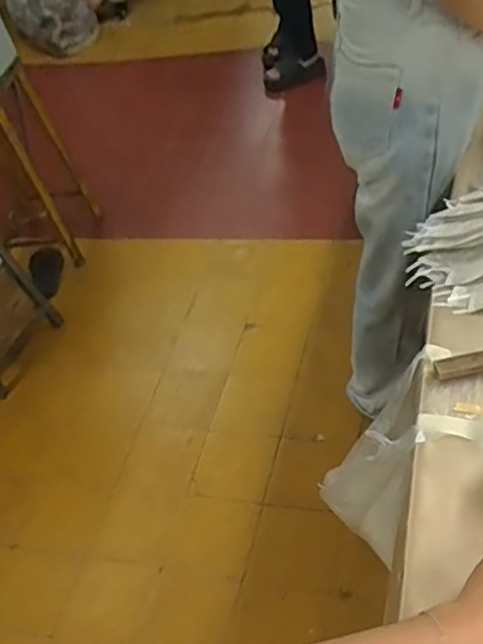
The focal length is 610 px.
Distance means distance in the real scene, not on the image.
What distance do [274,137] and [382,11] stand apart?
1.903 m

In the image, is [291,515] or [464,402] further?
[291,515]

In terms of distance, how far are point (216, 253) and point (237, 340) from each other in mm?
373

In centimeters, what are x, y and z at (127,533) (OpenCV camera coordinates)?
(-27.2, 50.0, 137.3)

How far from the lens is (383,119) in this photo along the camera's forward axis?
872mm

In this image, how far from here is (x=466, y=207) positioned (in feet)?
2.517

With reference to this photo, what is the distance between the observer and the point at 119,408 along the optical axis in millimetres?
1674

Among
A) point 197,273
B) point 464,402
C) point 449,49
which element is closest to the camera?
point 464,402

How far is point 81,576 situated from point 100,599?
70 millimetres

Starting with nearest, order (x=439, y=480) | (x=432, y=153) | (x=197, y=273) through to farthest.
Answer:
1. (x=439, y=480)
2. (x=432, y=153)
3. (x=197, y=273)

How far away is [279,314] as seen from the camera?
181.6 centimetres

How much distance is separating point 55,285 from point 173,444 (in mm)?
845

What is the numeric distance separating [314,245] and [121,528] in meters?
1.029

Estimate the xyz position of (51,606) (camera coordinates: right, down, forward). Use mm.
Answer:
(-421, 623, 1249)

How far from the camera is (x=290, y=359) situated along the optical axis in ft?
5.574

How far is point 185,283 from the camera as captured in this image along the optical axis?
199.8 cm

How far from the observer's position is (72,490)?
1476mm

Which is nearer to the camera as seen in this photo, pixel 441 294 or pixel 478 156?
pixel 441 294

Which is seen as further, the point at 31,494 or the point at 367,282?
the point at 31,494

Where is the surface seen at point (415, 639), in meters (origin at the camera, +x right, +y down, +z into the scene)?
(0.113, 0.205, 0.351)

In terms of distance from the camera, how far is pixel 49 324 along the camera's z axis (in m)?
1.922

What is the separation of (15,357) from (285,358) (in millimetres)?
797

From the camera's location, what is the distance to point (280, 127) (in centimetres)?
268.6
